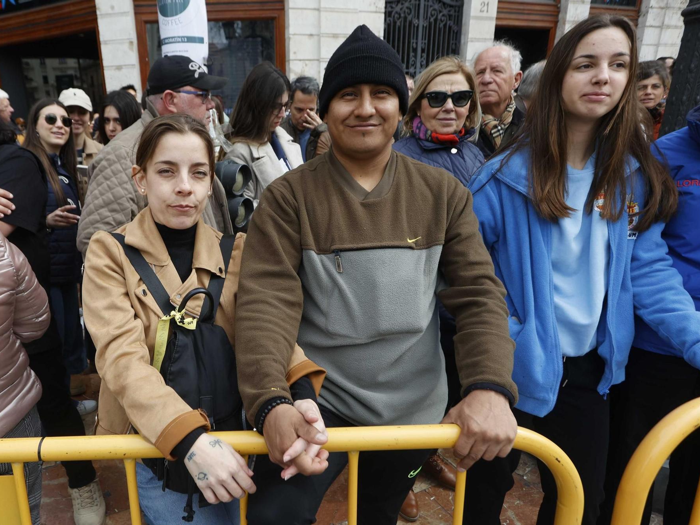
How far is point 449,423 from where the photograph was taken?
1.33 m

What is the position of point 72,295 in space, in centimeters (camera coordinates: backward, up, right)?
(-342, -25, -208)

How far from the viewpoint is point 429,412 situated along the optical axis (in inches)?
63.2

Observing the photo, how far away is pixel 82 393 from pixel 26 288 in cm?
237

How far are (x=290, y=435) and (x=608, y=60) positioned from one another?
172 centimetres

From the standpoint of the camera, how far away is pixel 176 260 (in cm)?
158

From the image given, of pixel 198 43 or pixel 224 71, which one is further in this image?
pixel 224 71

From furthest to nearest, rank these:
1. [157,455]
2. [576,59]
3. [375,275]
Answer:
[576,59], [375,275], [157,455]

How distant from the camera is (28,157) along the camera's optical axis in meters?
2.35

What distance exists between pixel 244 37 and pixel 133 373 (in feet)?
28.2

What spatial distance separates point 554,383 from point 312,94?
3.88 metres

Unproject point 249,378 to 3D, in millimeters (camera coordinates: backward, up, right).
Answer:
(-1306, -328, -284)

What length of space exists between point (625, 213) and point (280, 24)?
26.0 feet

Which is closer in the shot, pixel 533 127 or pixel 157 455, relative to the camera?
pixel 157 455

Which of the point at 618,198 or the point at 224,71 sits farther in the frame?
the point at 224,71

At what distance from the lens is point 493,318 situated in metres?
1.47

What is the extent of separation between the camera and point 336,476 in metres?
1.56

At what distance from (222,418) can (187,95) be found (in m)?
1.96

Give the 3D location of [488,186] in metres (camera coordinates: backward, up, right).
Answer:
(-1.90, 0.31, 0.55)

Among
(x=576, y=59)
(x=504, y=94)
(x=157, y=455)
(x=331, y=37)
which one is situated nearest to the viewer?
(x=157, y=455)

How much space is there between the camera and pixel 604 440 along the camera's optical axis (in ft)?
6.31

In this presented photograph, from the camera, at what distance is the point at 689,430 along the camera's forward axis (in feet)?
4.46

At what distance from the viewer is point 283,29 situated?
829 centimetres
